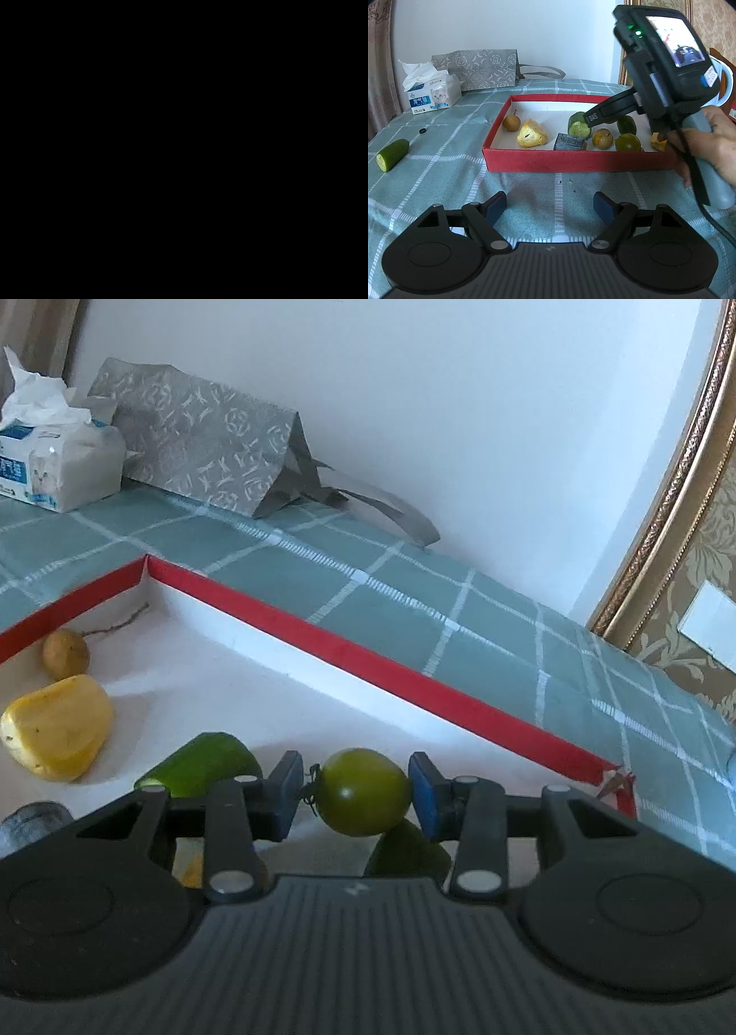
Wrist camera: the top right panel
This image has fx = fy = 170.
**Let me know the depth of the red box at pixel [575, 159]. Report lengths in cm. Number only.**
17.9

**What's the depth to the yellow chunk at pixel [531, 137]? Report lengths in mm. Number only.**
215

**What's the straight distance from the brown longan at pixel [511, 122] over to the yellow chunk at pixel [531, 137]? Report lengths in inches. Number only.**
2.3

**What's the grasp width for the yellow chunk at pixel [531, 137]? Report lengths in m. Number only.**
0.040

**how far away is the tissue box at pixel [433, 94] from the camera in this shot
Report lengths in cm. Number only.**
33.4

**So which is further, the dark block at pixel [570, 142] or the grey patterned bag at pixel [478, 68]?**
grey patterned bag

